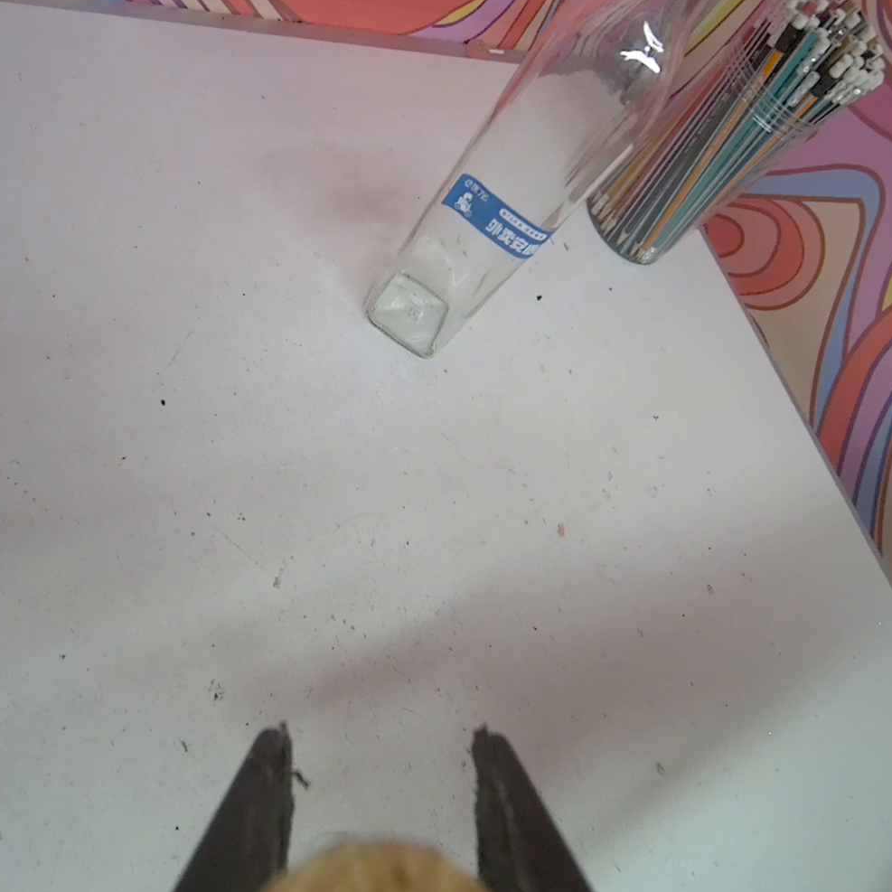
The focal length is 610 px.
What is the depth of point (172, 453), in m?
0.301
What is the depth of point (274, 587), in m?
0.297
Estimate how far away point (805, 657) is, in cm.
43.0
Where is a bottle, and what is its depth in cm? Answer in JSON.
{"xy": [582, 99], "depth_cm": 24.5}
